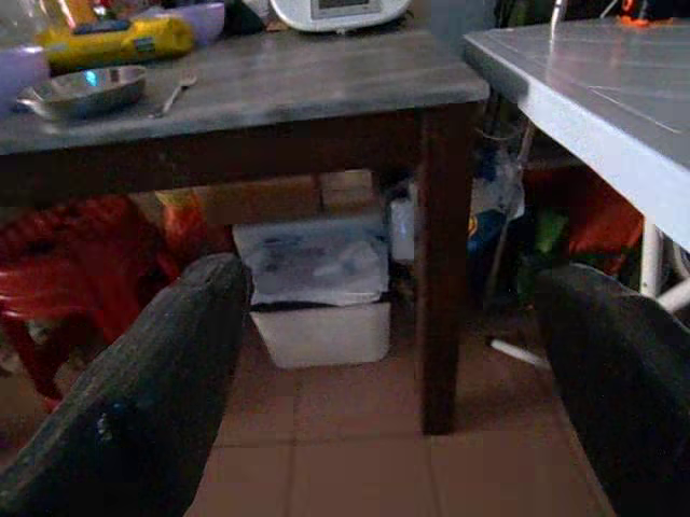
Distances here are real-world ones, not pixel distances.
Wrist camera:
If I drew a straight line from point (x=599, y=263) to point (x=501, y=252), how long would it be?
Answer:
0.196m
Could you tell me how far apart point (x=568, y=361) and point (x=252, y=100) really are?
Answer:
0.494m
Guess how far point (x=501, y=252) is from the lens.
Answer:
0.957m
What is the direct line distance between point (x=23, y=133) and point (x=355, y=287)?
Answer:
0.635m
Which is nearest the camera out of point (x=568, y=361) and point (x=599, y=263)?
Answer:
point (x=568, y=361)
From where this photo was taken, how far away is point (x=252, y=100)?
Answer:
0.513m
How far off is point (x=23, y=133) from whoever took this picture?
Answer:
0.522m
